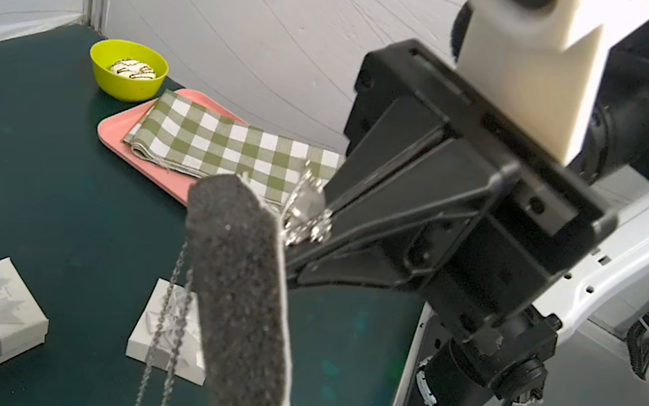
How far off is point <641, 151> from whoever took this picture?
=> The camera is 0.220 m from point <641, 151>.
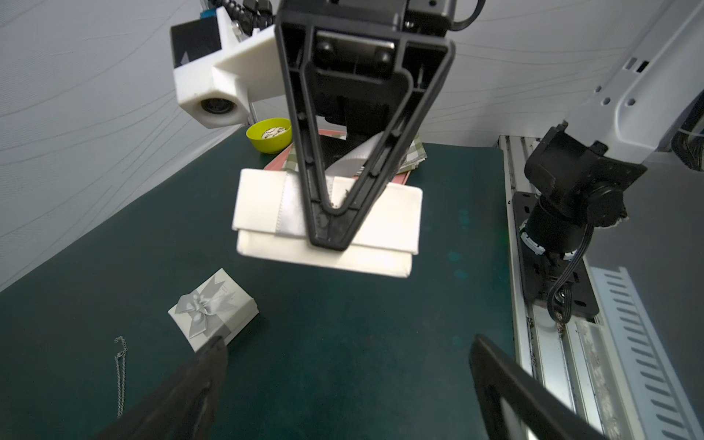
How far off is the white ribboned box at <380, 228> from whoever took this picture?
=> The camera is 0.096 m from the white ribboned box at <380, 228>.
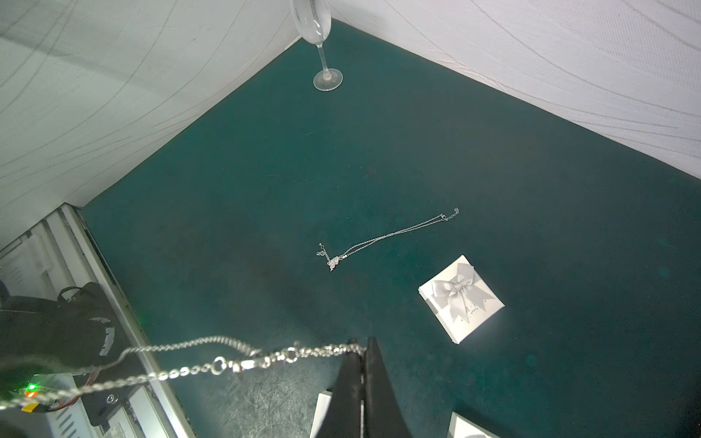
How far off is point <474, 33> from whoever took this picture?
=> The camera is 0.468 m from point <474, 33>.
